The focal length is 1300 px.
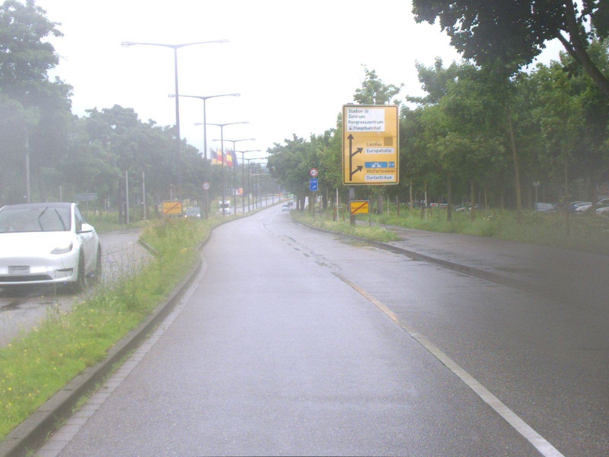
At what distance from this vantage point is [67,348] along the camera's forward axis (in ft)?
37.5

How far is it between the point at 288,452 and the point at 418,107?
211 feet

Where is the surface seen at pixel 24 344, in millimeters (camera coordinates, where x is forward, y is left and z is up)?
(11996, 2578, -1056)

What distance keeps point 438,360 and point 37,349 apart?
12.8ft

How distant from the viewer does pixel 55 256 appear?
876 inches

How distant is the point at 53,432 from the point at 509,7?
25745 millimetres

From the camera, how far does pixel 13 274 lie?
73.2 feet

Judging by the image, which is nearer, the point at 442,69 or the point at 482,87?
the point at 482,87

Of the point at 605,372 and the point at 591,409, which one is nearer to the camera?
the point at 591,409

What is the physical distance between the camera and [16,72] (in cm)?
6633

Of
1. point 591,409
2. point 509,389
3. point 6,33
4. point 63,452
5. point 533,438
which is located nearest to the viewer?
point 63,452

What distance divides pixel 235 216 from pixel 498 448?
5536cm

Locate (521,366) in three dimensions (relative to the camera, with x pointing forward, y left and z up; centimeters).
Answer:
(1252, -208, -131)

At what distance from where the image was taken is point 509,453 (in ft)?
26.6

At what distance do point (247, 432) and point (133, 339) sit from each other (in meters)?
4.95

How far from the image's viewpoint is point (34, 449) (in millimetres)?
7605

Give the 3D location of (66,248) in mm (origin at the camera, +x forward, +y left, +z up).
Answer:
(22450, 4105, -334)

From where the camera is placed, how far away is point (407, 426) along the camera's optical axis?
29.2 ft

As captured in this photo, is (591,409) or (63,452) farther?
(591,409)

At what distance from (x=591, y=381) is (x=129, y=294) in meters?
6.46

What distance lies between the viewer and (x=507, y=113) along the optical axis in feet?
166

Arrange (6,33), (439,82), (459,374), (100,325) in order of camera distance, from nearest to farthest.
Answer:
(459,374) → (100,325) → (6,33) → (439,82)

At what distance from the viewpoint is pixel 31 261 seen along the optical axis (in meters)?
22.2
